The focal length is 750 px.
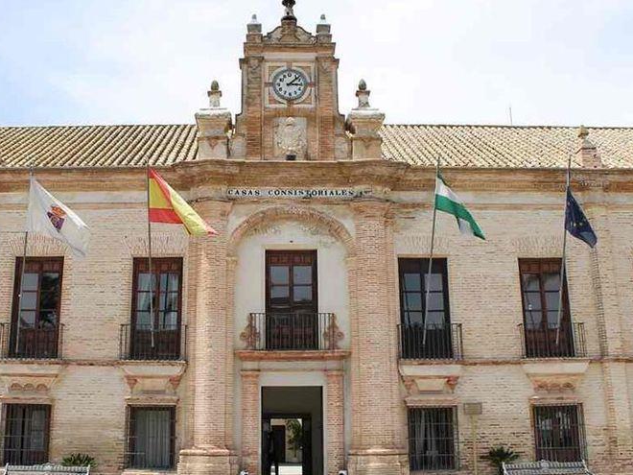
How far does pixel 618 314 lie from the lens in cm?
1705

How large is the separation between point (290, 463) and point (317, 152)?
25.0 meters

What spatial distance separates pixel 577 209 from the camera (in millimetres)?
15694

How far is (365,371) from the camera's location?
15.7 metres

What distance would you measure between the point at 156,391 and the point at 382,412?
4.78 m

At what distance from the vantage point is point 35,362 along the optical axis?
15718mm

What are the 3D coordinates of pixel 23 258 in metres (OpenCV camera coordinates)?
(-6.58, 0.47, 16.48)

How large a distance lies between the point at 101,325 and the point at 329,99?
287 inches

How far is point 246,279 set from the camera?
16.5 metres

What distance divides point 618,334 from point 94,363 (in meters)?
11.5

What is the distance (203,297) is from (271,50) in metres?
6.06

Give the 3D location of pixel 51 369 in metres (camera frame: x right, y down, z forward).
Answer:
(-5.68, 2.84, 15.75)

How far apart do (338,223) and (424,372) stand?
373 cm

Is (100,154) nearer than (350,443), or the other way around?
(350,443)

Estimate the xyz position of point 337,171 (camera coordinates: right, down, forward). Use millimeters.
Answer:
(456, -1477, 16771)

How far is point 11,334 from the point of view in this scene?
16163 millimetres

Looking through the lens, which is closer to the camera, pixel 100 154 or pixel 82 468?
pixel 82 468

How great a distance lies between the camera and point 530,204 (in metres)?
17.6

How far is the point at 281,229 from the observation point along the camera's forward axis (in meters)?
16.8

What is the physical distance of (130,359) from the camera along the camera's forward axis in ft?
52.3
